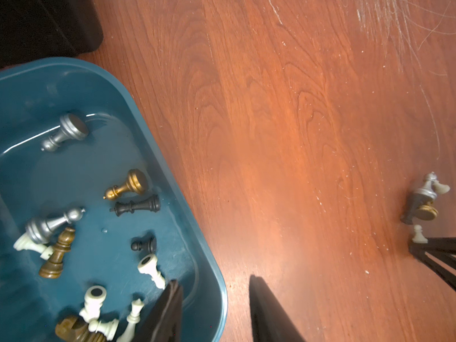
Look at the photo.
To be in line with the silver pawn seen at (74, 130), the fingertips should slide 136 mm left.
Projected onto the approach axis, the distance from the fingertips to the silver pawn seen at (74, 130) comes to 116 mm.
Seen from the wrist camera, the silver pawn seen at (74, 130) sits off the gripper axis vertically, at 41 mm up.
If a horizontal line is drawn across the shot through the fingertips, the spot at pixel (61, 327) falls below it.
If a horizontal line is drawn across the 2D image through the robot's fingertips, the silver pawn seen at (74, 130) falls above it.
